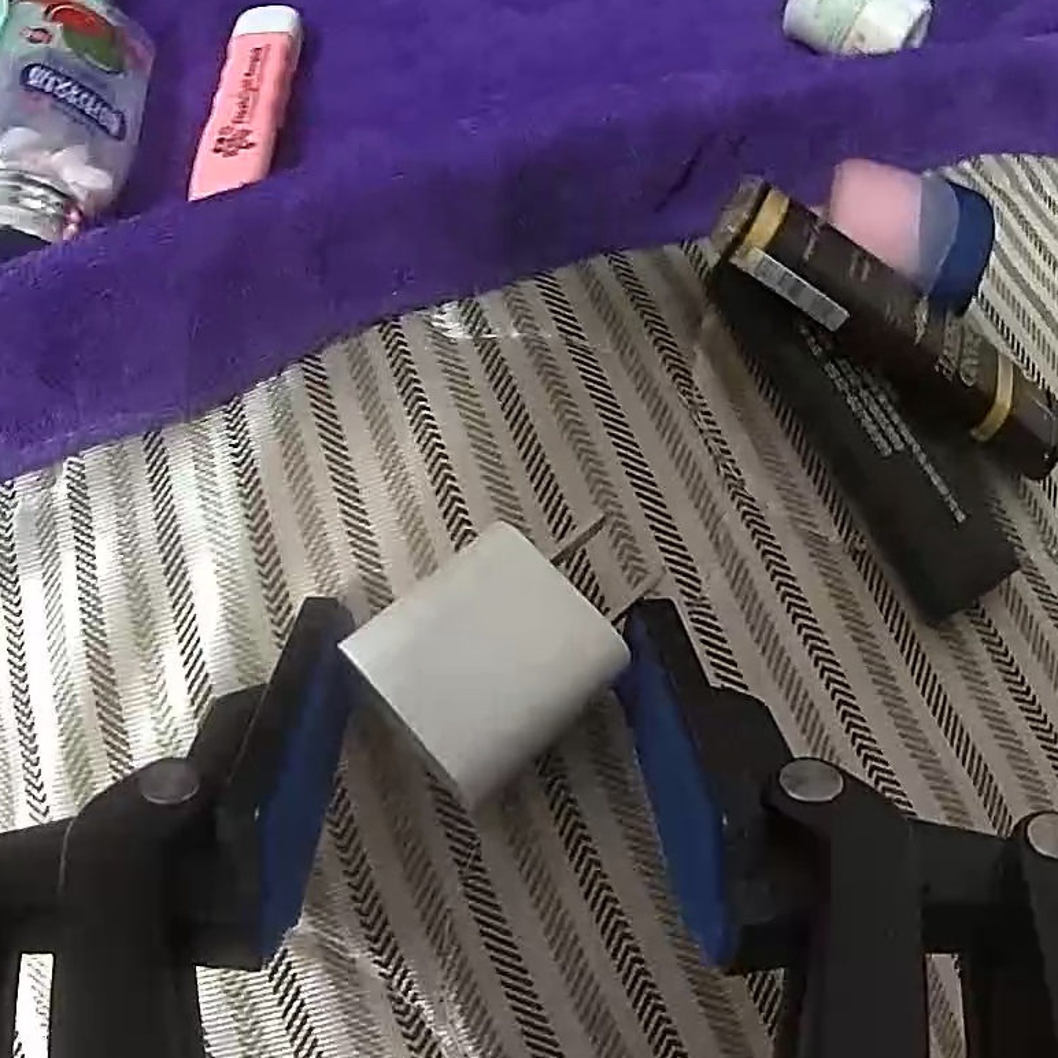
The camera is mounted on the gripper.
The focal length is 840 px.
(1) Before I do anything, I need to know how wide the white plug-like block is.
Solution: About 28 mm
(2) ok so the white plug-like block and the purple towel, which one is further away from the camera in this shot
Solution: The purple towel
